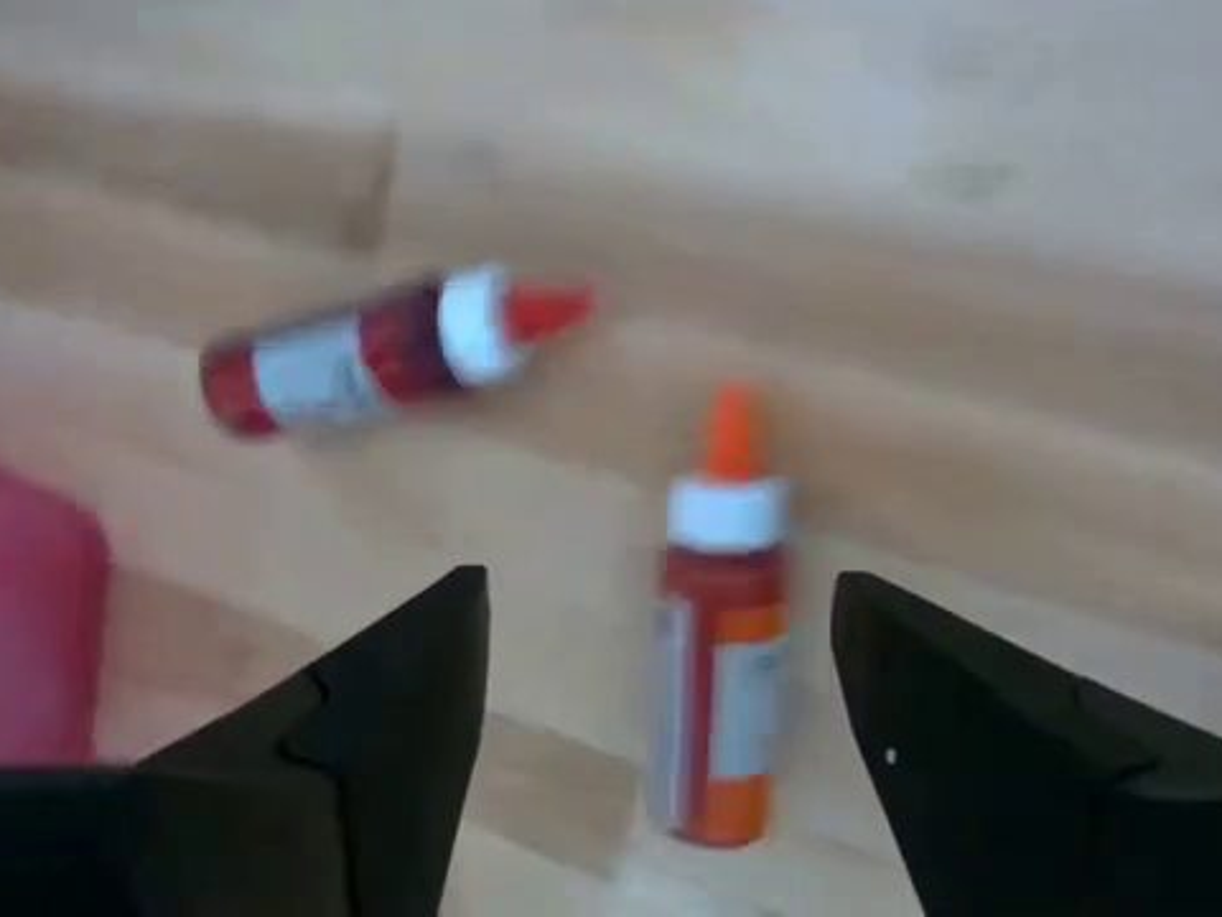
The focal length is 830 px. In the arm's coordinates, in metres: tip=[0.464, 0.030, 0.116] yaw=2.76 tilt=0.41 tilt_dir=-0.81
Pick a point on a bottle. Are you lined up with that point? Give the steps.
Bottle: pixel (436, 340)
Where the gripper would land: (798, 451)
Offset right in the image: about -0.090 m
Offset up in the image: about 0.028 m
Image right, in the arm's axes = (cos(yaw), sin(yaw)) = (cos(2.76), sin(2.76)) = (-0.928, 0.372)
Image up, in the arm's axes = (-sin(yaw), cos(yaw)) = (-0.372, -0.928)
Move = offset right * image right + offset up * image up = -0.090 * (-0.928, 0.372) + 0.028 * (-0.372, -0.928) = (0.073, -0.059) m
Goal = tip + move = (0.464, 0.030) + (0.073, -0.059) = (0.537, -0.029) m
Distance to move = sqrt(0.073^2 + (-0.059)^2) = 0.094 m
Lined up (within 0.02 m)? 0.094 >= 0.02, so no
